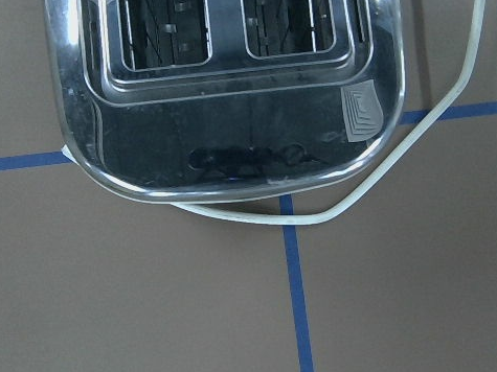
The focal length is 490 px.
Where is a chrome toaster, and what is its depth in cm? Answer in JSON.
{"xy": [217, 43], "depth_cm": 20.6}
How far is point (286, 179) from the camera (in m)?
0.20
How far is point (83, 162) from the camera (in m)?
0.20
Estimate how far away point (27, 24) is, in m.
0.39
